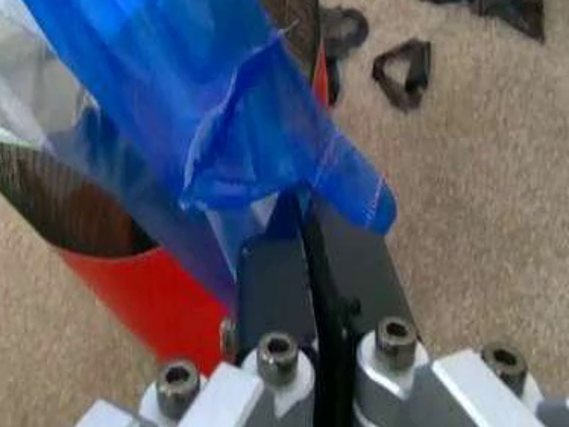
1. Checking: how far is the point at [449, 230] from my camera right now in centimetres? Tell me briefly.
Close to 39.4 centimetres.
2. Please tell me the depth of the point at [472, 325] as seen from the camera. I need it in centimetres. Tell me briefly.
Roughly 35.5 centimetres.
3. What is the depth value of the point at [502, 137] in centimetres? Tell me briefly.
Depth: 42.3 centimetres.
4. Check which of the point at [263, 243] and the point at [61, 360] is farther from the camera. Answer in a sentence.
The point at [61, 360] is the more distant one.
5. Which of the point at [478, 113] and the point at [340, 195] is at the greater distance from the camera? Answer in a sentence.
My answer is the point at [478, 113].
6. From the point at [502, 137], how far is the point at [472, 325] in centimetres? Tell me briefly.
~13.6 centimetres
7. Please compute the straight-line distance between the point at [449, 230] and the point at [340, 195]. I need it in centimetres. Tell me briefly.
approx 29.2 centimetres
